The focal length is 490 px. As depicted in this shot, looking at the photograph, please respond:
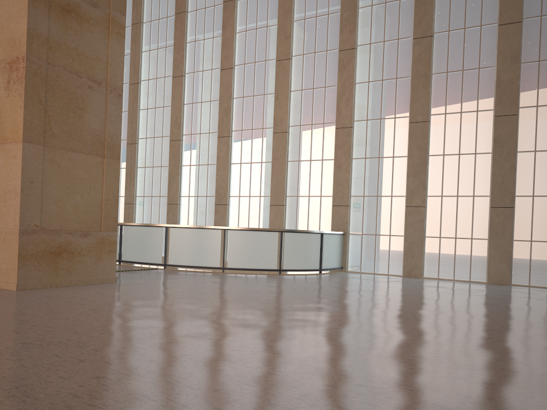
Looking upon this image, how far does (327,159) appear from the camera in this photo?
74.8ft

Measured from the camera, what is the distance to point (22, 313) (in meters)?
8.60

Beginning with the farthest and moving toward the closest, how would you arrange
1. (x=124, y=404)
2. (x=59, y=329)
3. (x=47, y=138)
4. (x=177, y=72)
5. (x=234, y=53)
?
(x=177, y=72)
(x=234, y=53)
(x=47, y=138)
(x=59, y=329)
(x=124, y=404)

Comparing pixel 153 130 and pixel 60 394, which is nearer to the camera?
pixel 60 394

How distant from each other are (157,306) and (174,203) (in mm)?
17316

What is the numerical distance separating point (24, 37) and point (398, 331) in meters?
10.7

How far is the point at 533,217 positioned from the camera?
18.5m

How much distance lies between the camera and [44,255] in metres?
12.1

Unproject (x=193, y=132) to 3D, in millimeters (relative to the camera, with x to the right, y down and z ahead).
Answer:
(-4333, -3910, 26857)

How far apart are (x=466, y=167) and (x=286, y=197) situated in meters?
8.11

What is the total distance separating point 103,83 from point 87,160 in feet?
7.26

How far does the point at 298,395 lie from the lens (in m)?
4.85

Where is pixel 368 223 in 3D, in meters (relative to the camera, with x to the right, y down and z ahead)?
(4.17, 0.80, 21.62)

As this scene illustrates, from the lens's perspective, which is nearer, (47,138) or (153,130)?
(47,138)

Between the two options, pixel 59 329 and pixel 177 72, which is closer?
pixel 59 329

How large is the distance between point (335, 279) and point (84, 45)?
11109 millimetres

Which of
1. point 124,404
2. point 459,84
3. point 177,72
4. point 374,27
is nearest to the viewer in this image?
point 124,404

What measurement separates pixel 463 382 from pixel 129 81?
27871mm

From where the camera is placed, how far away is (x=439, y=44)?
20695 mm

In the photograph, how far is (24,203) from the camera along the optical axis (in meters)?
11.7

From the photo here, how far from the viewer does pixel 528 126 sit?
18.8 meters

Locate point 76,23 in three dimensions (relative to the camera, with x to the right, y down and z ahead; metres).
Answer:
(-5.12, -4.72, 13.08)

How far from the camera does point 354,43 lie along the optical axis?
22.4m
